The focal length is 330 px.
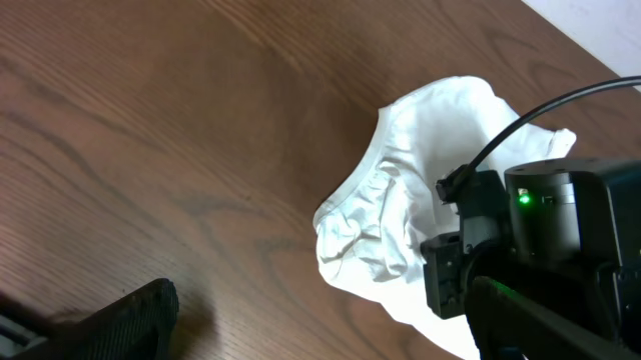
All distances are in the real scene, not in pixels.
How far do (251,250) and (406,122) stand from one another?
266mm

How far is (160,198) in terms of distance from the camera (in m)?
0.364

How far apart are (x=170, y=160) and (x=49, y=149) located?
0.402ft

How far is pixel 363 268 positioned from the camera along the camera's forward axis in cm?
35.8

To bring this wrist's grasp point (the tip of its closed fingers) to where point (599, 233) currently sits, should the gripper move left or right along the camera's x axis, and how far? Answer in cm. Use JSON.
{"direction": "right", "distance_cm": 14.5}

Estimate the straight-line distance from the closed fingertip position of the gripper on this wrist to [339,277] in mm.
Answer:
282

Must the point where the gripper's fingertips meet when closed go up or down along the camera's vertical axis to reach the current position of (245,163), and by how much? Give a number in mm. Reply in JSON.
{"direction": "up", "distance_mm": 54}

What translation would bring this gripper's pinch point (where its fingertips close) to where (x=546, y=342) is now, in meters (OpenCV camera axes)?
(0.046, -0.001, -0.031)

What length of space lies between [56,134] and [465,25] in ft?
1.880

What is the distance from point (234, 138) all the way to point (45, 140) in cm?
19.8

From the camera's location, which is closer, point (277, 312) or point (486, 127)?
point (277, 312)

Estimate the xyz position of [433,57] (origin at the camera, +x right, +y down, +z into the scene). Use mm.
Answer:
(164, -184, 484)

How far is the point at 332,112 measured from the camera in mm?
430

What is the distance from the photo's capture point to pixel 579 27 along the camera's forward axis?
540 mm

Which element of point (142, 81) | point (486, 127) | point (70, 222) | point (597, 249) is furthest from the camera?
point (486, 127)

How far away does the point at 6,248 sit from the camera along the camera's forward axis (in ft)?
1.058

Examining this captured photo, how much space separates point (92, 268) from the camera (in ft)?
1.105

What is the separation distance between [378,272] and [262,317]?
14.0 centimetres

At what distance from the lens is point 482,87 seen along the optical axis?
0.473 m

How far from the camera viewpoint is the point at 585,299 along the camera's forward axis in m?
0.178

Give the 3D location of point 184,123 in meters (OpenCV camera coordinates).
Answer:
(-0.164, -0.068, 0.384)

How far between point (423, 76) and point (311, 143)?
0.657 feet

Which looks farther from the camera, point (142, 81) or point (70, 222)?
point (142, 81)

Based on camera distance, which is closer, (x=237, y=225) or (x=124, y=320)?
(x=124, y=320)

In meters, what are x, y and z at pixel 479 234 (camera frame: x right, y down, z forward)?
(0.133, 0.046, 0.277)

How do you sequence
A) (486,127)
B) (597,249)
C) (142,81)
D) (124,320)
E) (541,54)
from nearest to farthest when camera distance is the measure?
1. (124,320)
2. (597,249)
3. (142,81)
4. (486,127)
5. (541,54)

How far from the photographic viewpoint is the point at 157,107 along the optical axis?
380 mm
